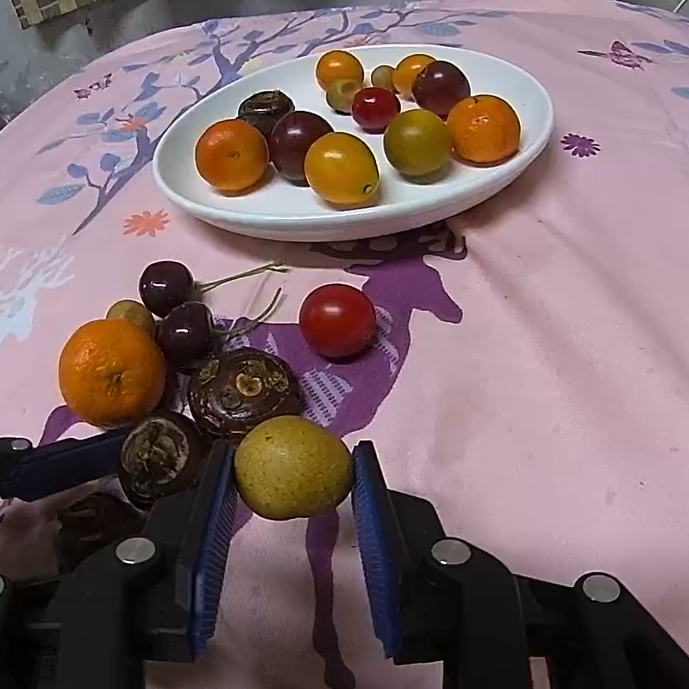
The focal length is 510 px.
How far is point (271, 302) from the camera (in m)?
0.239
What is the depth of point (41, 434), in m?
0.216
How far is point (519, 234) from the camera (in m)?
0.216
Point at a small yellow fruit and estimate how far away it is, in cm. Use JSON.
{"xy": [291, 467], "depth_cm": 10.7}
